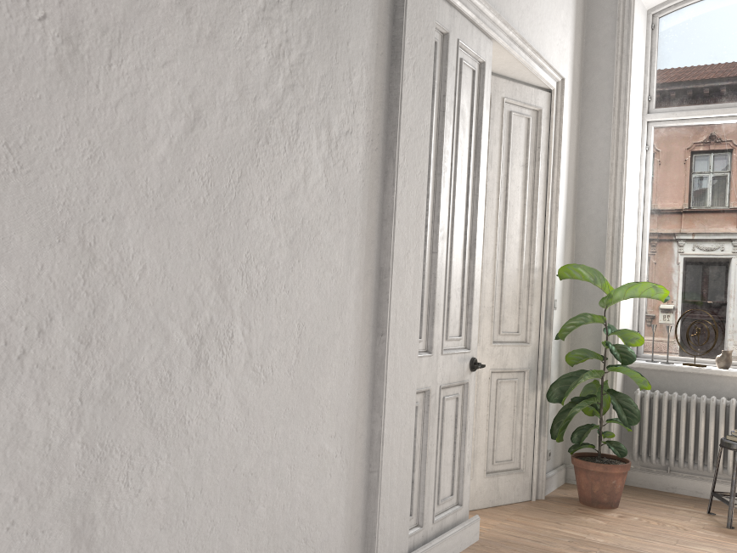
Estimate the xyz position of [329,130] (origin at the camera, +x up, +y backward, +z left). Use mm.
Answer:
(551, -2843, 149)

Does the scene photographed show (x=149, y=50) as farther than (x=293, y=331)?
No

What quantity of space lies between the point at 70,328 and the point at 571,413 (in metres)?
3.98

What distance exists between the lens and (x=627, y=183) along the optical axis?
565cm

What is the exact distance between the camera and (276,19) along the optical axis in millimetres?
2545

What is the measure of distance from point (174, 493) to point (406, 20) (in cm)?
221

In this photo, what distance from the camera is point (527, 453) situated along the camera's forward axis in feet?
16.8

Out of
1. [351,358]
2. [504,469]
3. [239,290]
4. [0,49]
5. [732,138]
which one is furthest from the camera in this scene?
[732,138]

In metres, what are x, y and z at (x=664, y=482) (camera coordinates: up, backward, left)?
(-1.53, -5.63, -2.20)

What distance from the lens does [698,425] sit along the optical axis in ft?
18.2

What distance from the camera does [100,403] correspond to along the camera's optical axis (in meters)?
1.96

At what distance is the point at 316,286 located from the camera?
2805 millimetres

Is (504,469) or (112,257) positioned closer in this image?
(112,257)

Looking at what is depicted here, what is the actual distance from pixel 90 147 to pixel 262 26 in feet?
2.76

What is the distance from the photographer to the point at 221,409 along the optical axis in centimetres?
237

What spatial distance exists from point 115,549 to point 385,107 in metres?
2.02

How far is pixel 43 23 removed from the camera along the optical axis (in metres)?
1.78

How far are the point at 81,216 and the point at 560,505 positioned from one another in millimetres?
4128

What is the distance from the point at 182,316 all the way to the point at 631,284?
3.69 meters

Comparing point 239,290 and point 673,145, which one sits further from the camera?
point 673,145

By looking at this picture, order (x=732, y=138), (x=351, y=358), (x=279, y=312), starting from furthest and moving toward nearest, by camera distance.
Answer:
1. (x=732, y=138)
2. (x=351, y=358)
3. (x=279, y=312)

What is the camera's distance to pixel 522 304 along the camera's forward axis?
16.7 ft

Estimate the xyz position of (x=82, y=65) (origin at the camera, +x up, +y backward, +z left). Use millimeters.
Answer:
(528, -1880, 716)
